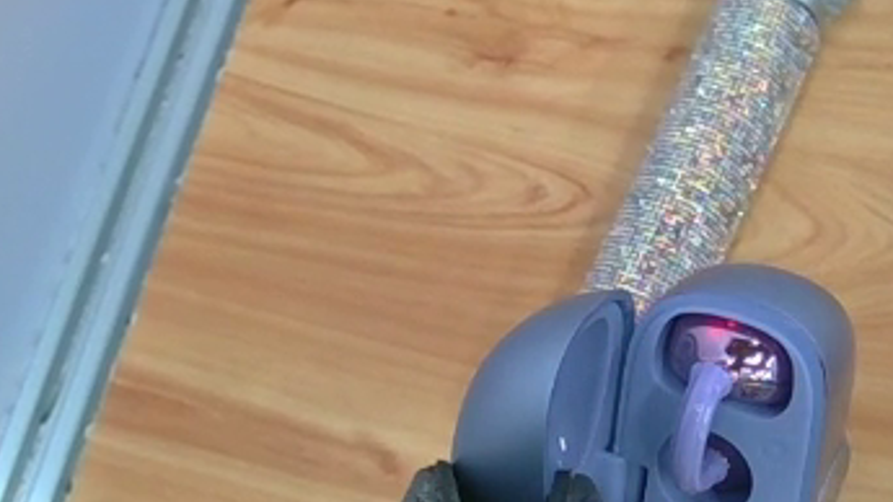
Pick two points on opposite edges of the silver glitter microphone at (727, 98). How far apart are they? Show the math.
Physical size ≈ 3.9 cm
Endpoints: (683, 77), (783, 126)
Size in the image = √((783 - 683)² + (126 - 77)²) = 111 px
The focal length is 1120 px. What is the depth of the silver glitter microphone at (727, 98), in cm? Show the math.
Distance from the camera = focal length × physical size / size in the image = 1120 × 3.9 / 111 = 39.4 cm
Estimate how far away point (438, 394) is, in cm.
40.8
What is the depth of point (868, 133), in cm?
41.5
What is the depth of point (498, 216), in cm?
42.4
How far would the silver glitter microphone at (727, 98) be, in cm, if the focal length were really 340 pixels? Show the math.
Distance from the camera = focal length × physical size / size in the image = 340 × 3.9 / 111 = 11.9 cm
